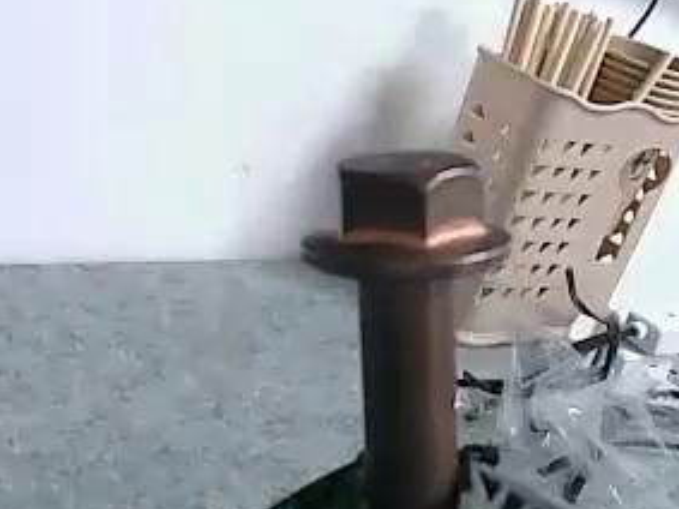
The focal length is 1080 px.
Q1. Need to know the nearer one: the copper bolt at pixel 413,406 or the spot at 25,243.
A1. The copper bolt at pixel 413,406.

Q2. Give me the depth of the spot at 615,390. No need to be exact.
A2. Roughly 64 cm.

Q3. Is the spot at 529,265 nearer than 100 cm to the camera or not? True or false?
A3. True.

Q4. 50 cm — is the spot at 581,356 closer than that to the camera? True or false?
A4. False.

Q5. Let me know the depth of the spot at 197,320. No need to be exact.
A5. Roughly 58 cm.

